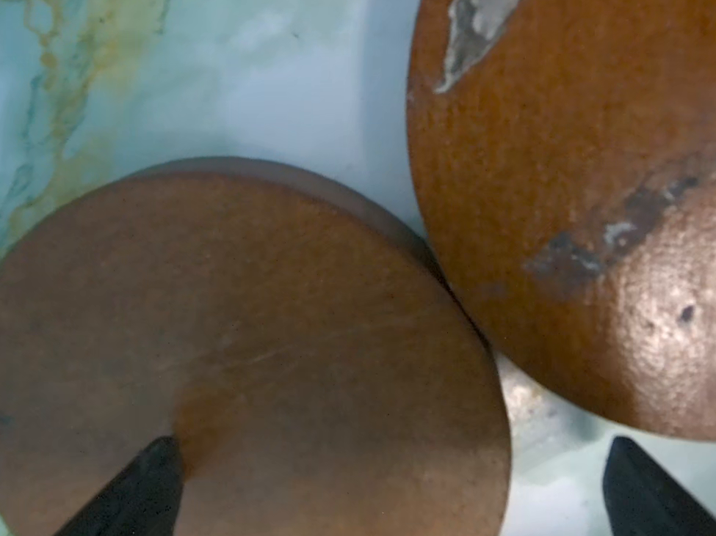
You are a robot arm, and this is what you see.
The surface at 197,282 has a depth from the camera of 9 cm.
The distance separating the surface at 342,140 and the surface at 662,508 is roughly 8 cm.
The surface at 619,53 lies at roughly 7 cm from the camera.
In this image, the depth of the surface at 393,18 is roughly 8 cm.
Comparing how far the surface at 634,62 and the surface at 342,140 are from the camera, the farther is the surface at 342,140.
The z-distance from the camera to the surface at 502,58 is 7 cm.
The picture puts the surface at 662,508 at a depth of 8 cm.
